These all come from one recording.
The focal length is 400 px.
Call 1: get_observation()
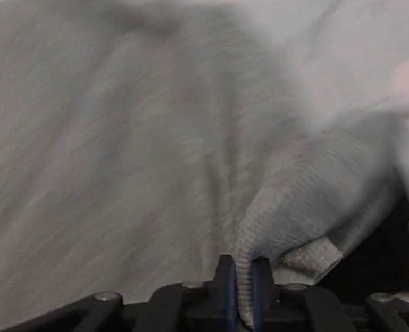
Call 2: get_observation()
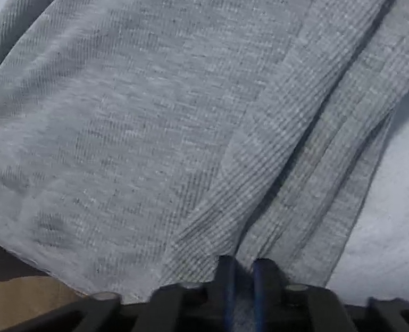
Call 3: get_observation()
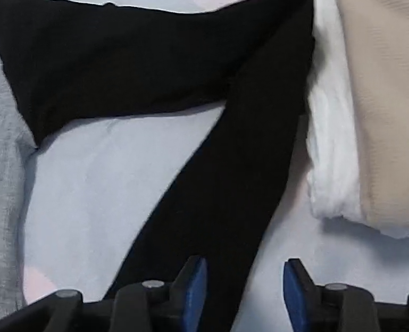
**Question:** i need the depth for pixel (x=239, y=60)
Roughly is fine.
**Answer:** 9 inches.

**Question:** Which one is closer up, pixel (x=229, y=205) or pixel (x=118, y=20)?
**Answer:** Pixel (x=229, y=205).

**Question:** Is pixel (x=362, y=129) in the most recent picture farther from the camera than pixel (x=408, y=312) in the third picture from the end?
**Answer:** Yes.

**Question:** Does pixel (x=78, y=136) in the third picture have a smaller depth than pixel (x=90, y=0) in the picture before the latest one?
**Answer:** No.

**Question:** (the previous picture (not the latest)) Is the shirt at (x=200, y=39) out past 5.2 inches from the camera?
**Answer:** Yes.

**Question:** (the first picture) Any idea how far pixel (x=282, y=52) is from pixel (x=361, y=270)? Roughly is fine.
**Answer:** 6 inches.

